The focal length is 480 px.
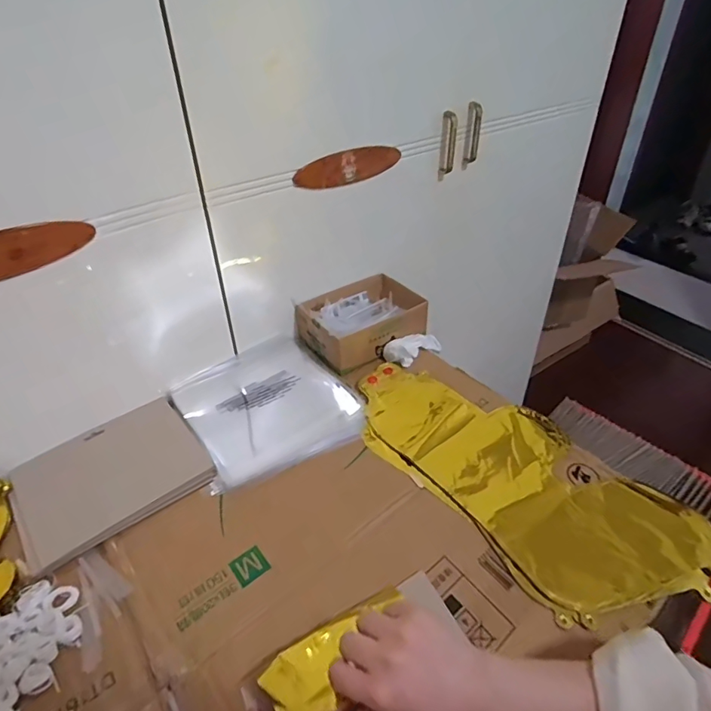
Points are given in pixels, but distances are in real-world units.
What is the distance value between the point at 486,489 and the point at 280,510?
241mm

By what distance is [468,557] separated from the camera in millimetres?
520

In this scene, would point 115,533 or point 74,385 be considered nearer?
point 115,533

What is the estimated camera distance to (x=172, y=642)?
0.463m

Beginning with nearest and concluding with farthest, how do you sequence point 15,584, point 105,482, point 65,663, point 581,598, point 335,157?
point 65,663, point 15,584, point 581,598, point 105,482, point 335,157

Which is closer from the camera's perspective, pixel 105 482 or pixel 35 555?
pixel 35 555

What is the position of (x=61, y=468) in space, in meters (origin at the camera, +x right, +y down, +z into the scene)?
(-0.364, 0.138, 0.607)

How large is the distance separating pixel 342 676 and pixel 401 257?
1.259 m

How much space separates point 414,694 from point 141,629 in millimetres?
268

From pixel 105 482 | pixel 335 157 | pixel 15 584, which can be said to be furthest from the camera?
pixel 335 157

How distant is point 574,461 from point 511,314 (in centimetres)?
90.6

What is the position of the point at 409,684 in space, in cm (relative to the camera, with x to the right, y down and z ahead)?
(4.0, 23.5, 36.1)

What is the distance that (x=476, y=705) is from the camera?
1.186 ft

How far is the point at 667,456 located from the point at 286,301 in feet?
2.612

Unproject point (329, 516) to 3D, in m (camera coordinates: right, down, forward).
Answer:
(-0.030, 0.185, 0.572)

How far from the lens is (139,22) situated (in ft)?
1.911

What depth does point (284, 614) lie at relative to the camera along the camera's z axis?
0.486 m

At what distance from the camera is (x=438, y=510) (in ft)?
1.847

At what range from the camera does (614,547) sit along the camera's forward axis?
533 millimetres

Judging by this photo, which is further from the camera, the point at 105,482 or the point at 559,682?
the point at 105,482

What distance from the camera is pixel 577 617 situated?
0.478 meters

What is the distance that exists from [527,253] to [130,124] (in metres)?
1.067

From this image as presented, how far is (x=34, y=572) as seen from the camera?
0.516 metres
